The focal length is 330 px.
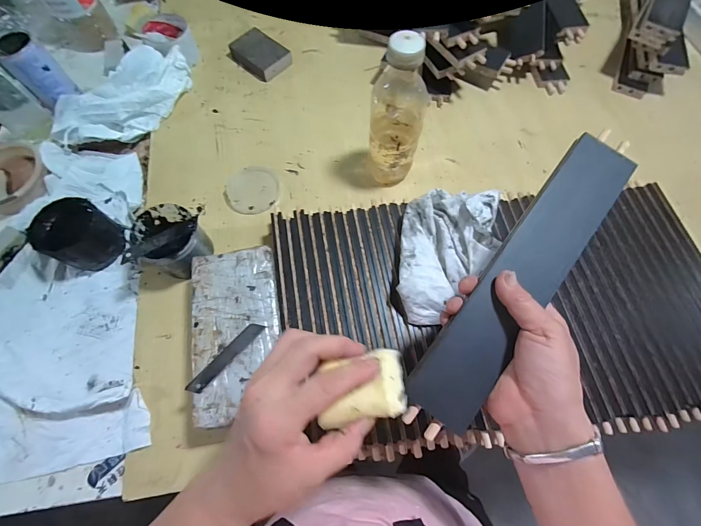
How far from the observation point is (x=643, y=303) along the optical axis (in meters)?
0.41

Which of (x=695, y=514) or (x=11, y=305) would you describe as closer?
(x=11, y=305)

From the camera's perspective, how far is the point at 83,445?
1.330ft

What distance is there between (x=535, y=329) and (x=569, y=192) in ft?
0.46

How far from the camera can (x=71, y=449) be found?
40.5 cm

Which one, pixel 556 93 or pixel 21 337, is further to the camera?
pixel 556 93

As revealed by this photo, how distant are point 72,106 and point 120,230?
247 millimetres

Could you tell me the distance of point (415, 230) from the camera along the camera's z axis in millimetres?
412

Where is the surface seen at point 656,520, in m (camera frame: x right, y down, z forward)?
(1.082, 0.909, 1.174)

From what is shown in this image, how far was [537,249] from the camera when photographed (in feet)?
0.93

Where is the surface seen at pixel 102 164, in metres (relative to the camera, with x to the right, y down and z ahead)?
(-0.408, -0.163, 0.546)

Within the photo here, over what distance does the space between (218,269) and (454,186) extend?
379 millimetres

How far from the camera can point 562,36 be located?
57.9 cm

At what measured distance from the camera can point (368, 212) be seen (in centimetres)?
45.7

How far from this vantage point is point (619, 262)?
0.43 meters

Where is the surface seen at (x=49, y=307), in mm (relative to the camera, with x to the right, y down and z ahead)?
(-430, 63, 474)

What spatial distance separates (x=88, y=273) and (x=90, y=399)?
184mm

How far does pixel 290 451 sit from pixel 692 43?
0.98 m

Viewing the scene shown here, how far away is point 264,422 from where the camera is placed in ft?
0.67

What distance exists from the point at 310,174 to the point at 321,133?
0.287 feet

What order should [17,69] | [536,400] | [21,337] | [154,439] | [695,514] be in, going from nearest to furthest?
1. [536,400]
2. [154,439]
3. [21,337]
4. [17,69]
5. [695,514]

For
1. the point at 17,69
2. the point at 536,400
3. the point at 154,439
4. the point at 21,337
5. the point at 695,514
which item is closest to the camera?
the point at 536,400

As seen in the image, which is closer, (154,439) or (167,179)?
(154,439)
